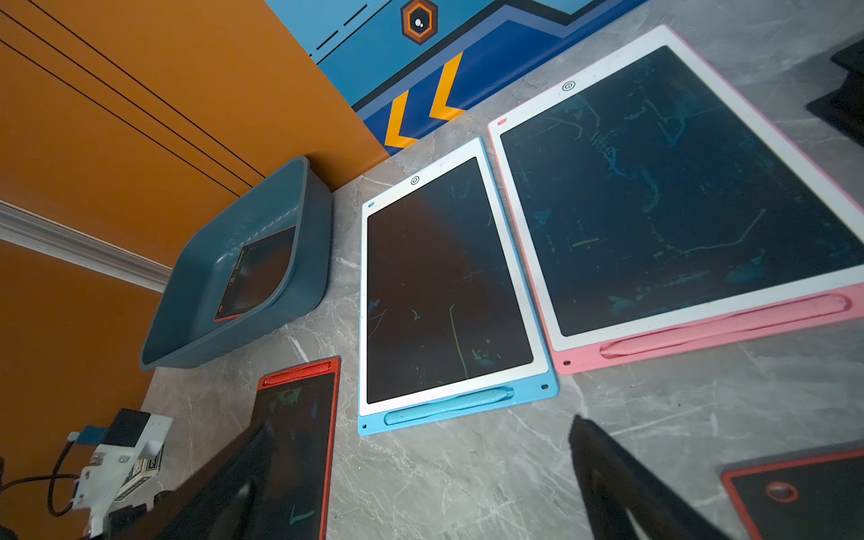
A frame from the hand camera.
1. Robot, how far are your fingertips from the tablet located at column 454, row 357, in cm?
18.6
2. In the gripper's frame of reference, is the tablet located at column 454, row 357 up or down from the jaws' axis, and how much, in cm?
10.7 down
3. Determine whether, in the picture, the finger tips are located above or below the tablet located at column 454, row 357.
below
